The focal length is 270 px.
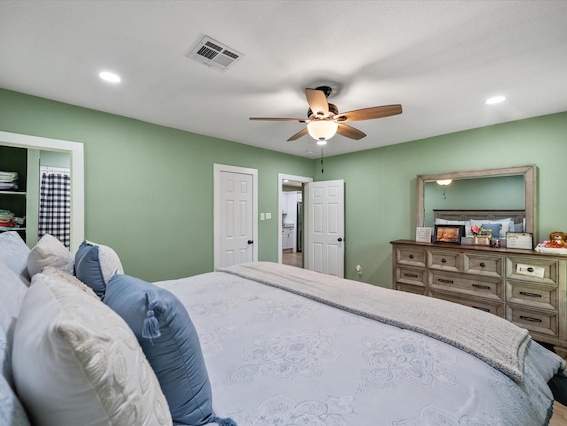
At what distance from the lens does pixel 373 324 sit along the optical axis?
1.41 meters

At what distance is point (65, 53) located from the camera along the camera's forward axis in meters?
1.82

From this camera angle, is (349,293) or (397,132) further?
(397,132)

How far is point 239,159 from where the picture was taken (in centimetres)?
409

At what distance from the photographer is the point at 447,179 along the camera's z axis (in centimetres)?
364

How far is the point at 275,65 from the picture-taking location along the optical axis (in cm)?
196

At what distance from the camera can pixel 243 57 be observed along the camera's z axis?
187 cm

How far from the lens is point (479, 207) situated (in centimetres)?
344

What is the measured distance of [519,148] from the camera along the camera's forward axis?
3.13 m

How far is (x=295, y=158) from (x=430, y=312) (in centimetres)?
380

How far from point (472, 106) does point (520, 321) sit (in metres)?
2.27

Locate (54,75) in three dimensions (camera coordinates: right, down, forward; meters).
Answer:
(-1.81, -1.09, 2.10)

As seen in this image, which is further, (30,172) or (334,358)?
(30,172)

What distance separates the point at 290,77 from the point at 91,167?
2.22 metres

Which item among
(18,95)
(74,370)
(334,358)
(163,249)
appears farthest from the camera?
(163,249)

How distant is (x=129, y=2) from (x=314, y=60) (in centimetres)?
114

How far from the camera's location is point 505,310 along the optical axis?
2.88 metres

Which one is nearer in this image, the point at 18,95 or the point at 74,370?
the point at 74,370

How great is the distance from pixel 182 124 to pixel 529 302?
426 centimetres

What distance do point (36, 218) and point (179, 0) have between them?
3.75 metres

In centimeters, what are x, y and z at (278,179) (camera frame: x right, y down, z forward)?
(-9, -58, 463)

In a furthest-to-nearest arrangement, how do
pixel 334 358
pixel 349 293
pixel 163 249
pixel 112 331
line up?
1. pixel 163 249
2. pixel 349 293
3. pixel 334 358
4. pixel 112 331

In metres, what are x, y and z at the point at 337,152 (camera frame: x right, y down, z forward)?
(0.94, -1.07, 4.71)
